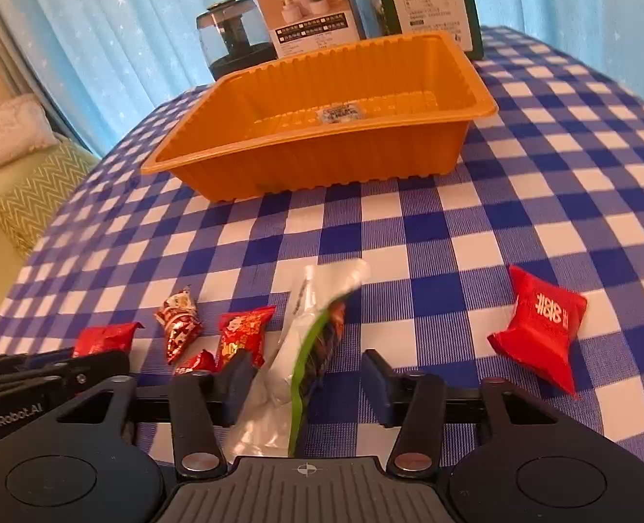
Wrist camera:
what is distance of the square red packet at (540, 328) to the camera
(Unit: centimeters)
Its depth is about 13.0cm.
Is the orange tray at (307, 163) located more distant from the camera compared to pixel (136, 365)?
yes
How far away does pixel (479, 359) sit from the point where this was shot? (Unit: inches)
6.3in from the camera.
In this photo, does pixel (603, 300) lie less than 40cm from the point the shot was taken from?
yes
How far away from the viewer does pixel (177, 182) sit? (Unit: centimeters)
The depth is 38.1cm.
